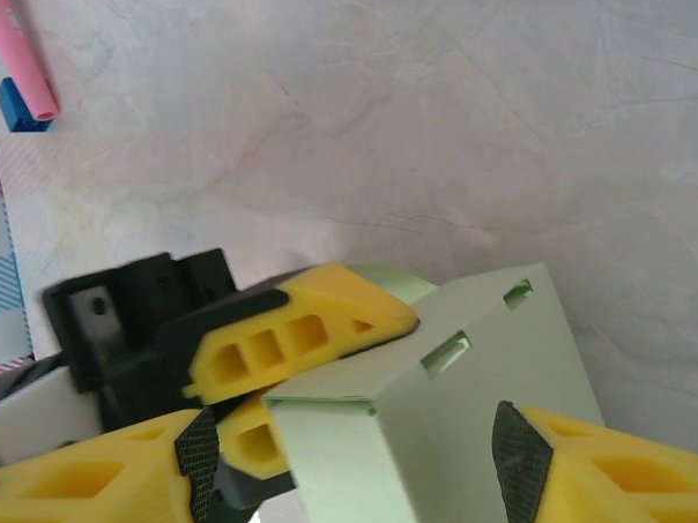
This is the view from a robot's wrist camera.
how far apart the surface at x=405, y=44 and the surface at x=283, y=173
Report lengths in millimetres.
102 mm

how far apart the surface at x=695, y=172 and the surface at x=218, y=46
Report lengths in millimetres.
254 mm

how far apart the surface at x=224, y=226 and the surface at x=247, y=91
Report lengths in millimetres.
94 mm

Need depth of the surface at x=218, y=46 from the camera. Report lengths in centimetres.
27.7 cm

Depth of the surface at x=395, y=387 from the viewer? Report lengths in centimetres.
9.5 cm

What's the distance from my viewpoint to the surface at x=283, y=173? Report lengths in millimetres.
269 mm

